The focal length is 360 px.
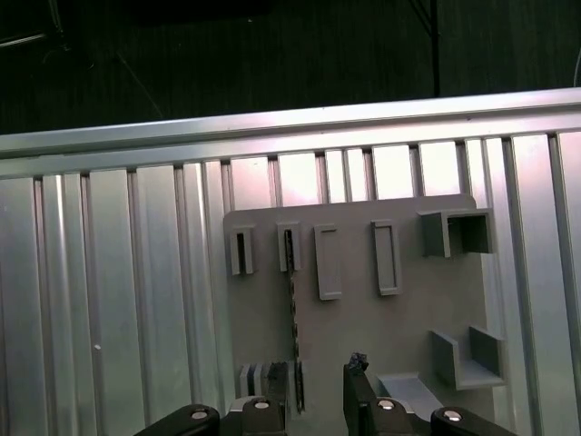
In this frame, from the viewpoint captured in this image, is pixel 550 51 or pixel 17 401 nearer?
pixel 17 401

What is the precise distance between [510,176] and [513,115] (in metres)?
0.052

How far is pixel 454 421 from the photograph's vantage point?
10.3cm

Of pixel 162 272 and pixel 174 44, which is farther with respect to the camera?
pixel 174 44

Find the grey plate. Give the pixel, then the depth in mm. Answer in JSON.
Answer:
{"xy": [408, 318], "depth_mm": 290}

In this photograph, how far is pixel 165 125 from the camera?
0.980 ft

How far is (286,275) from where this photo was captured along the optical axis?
0.952ft

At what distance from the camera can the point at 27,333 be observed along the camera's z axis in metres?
0.292

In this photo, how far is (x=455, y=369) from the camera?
0.823 feet

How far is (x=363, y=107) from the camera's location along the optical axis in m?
0.301

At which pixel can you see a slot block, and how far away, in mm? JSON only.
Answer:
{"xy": [289, 248], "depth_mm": 271}

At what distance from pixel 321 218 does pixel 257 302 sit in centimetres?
8.5

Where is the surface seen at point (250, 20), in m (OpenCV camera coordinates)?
(-0.124, -0.643, 1.135)

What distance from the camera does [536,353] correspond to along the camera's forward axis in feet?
0.974

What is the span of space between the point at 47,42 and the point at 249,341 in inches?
51.15

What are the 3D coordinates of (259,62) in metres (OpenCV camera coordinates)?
(-0.094, -0.505, 1.128)

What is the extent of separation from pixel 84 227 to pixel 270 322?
0.566 ft

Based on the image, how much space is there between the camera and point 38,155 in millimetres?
302

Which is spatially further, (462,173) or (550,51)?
(550,51)
